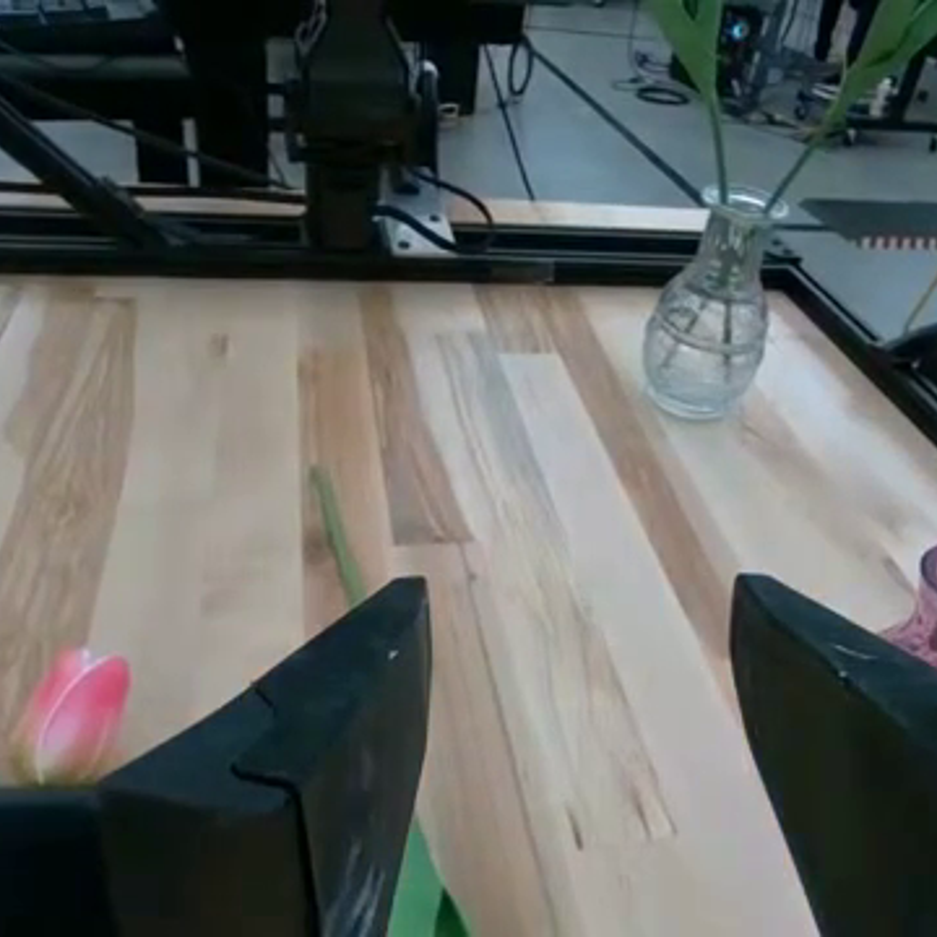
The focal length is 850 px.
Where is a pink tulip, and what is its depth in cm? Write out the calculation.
Location: (71, 717)
Edges: (30, 702), (112, 735)
Span in pixels = sqrt((112 - 30)^2 + (735 - 702)^2) = 88 px
True span ≈ 3.0 cm
Distance = focal length * true span / span in pixels = 850 * 3.0 / 88 = 29.0 cm
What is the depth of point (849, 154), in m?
4.474
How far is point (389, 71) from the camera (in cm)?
54.6
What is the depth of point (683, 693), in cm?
36.3
